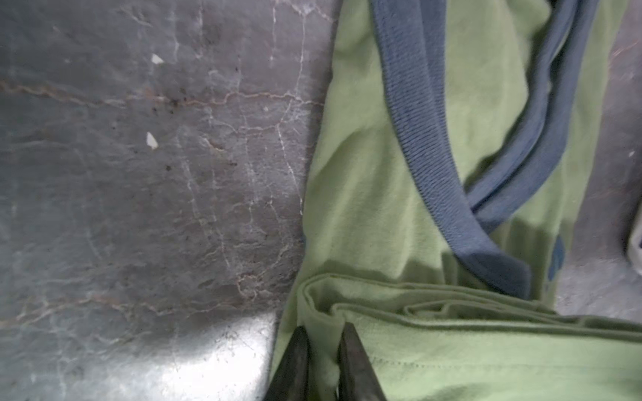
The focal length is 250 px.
Prompt: Is the point at (545, 159) more remote from the camera than the point at (226, 10)? (Y/N)
Response: Y.

Prompt: Where along the depth axis is the point at (481, 173), counting from the camera?
Response: The point at (481, 173) sits about 13.0 cm away.

Prompt: Is it more than 6.3 cm from the camera to the point at (304, 61)? (Y/N)
Response: Y.

Prompt: distance camera the grey-trimmed straps at pixel (413, 101)
Response: 10.6 cm.

